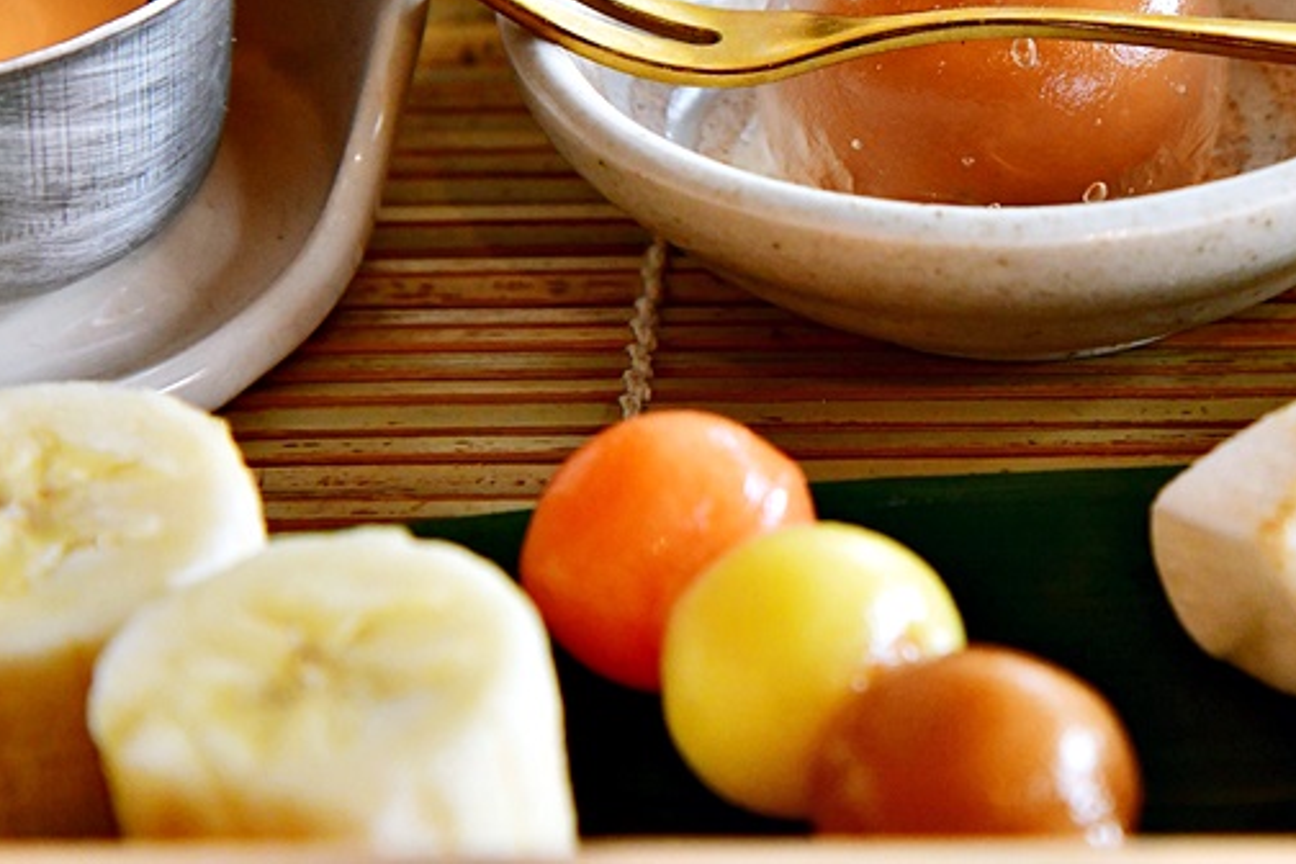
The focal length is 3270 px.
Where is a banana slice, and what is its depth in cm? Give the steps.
Pixel: (338, 703)
Opposite edges: (91, 698), (559, 708)
Size in the image = sqrt((559 - 91)^2 + (708 - 698)^2) = 468 px
Real size: about 3.0 cm
Distance = focal length * real size / size in the image = 3270 * 3.0 / 468 = 21.0 cm
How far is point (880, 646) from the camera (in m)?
0.225
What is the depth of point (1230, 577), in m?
0.232
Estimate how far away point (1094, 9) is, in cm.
28.0
